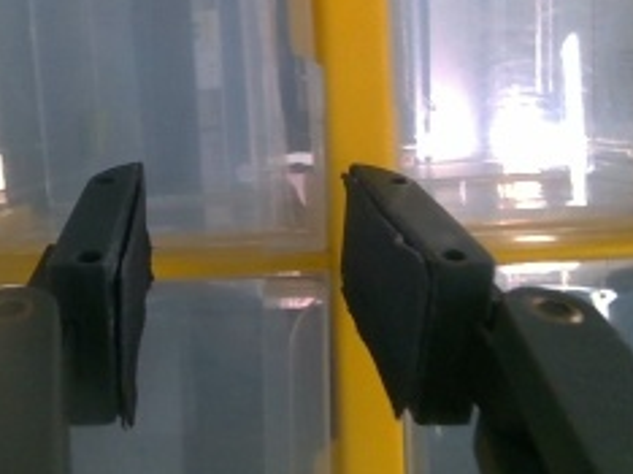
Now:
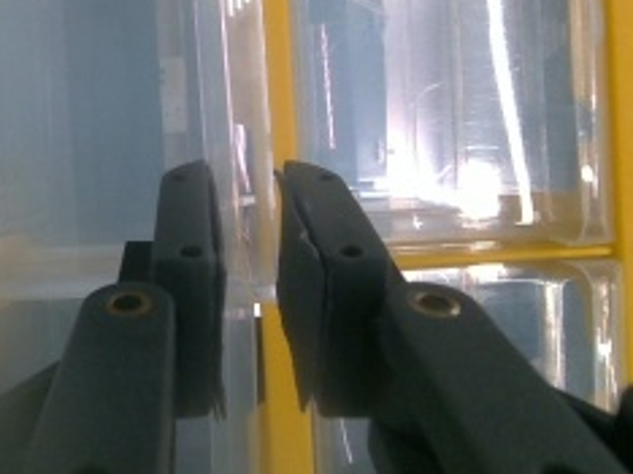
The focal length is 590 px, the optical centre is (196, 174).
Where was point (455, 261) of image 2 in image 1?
[623, 253]
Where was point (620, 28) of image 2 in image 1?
out of view
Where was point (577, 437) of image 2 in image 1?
on the gripper
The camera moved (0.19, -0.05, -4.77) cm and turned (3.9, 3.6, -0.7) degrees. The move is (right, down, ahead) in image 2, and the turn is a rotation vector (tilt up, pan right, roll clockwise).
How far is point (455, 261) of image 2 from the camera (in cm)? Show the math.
In image 1: (623, 253)
Lens distortion: small
Corrected for the turn = (623, 253) rotated by (-3.9, -3.6, 0.7) degrees = (572, 295)
Shift in x = 572 - 455 = 117 px
Pixels from centre = 572 - 196 = 376 px
Depth = (focal length * move right - pixels from centre * move ahead) / shift = (590 * 0.19 - 376 * (-4.77)) / 117 = (112.1 - (-1793.52)) / 117 = 1905.62 / 117 = 16.3 cm
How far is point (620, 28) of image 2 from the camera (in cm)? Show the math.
In image 1: out of view, so can't triangulate
Depth by eye ~ 15.5 cm
